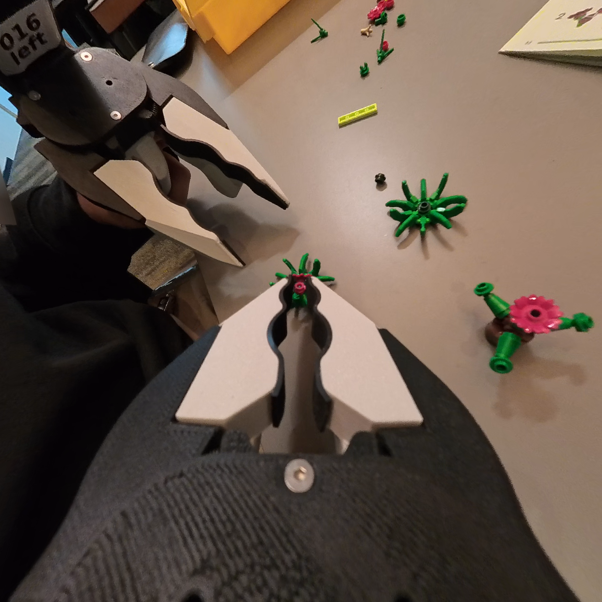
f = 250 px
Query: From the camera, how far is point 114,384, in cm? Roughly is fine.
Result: 16 centimeters
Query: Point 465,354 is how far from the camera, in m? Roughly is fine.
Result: 0.13 meters
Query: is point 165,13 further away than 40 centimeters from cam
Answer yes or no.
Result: yes
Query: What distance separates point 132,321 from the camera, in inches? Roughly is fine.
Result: 8 inches
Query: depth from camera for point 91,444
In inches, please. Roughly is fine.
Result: 5 inches
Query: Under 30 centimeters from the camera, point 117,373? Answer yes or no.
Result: yes
